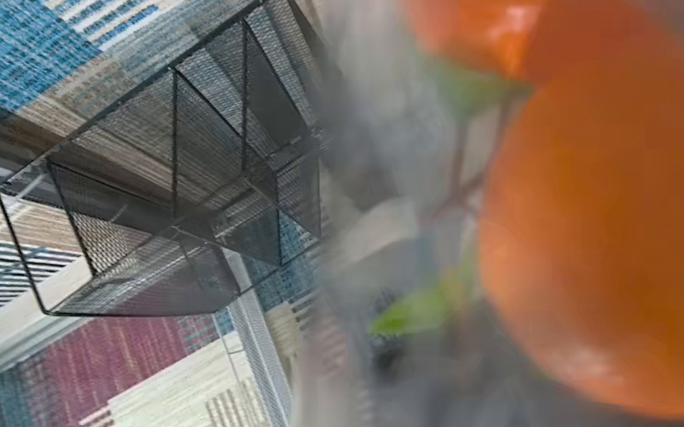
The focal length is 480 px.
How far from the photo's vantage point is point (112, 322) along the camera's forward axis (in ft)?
2.772

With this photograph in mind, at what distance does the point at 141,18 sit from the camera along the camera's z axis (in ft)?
1.297

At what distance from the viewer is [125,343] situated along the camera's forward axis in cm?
83.4

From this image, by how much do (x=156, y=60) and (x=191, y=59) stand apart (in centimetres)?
5.8

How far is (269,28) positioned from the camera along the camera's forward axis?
433 mm

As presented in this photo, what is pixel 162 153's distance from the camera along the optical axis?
531mm

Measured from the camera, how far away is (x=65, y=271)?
0.706 m

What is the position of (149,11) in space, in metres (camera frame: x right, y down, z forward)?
(-0.158, -0.155, 0.395)

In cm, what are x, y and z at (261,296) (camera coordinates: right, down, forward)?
(-13.2, 12.7, 79.9)

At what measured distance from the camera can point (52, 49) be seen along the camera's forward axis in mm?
381

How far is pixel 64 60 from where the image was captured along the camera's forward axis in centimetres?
39.5

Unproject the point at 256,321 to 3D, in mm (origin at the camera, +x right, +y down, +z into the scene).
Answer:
(-137, 161, 777)

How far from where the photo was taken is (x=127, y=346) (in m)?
0.833
